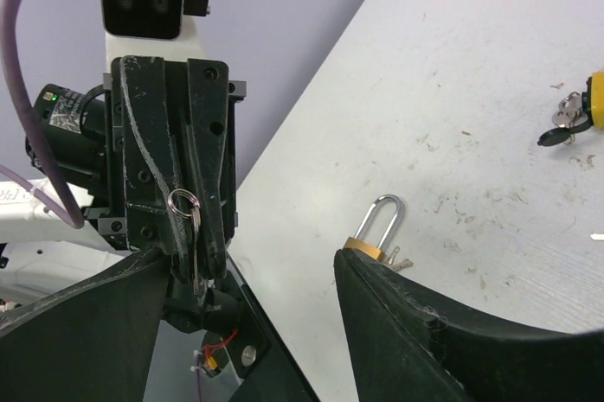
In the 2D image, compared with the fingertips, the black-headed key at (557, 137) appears higher.
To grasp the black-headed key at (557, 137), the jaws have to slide right.
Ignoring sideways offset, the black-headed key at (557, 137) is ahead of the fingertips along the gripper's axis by 18.2 cm.
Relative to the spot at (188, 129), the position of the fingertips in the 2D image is lower.
